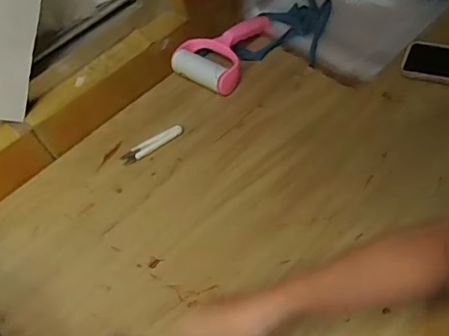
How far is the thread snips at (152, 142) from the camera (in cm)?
66.9
